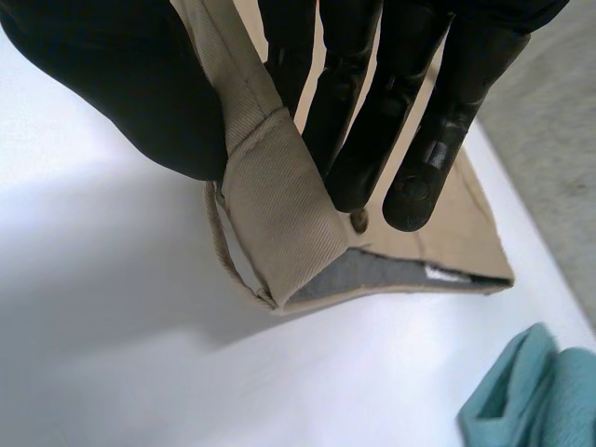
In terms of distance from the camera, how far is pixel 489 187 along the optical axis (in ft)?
1.658

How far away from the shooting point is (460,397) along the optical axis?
0.857 feet

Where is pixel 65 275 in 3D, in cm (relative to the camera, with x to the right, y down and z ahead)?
(-9.1, 2.2, 14.5)

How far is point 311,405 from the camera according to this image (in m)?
0.184

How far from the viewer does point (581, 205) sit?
529 millimetres

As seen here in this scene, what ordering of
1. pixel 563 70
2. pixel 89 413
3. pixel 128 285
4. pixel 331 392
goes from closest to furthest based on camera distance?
1. pixel 89 413
2. pixel 128 285
3. pixel 331 392
4. pixel 563 70

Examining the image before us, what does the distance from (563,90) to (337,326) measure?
54.6cm

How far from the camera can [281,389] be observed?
0.178 m

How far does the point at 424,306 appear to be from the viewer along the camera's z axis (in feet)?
0.922

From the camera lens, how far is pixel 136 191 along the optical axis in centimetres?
17.8

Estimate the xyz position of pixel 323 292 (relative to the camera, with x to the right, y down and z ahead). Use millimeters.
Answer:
(17, 43, 221)

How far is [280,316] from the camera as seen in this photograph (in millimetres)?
196

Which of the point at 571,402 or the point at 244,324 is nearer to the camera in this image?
the point at 244,324

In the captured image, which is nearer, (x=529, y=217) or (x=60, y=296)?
(x=60, y=296)

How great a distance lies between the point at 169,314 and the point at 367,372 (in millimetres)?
123

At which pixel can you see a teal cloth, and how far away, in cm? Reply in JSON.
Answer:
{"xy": [536, 396], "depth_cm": 28.1}

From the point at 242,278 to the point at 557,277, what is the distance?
0.541 meters

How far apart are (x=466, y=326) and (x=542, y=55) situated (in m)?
0.473
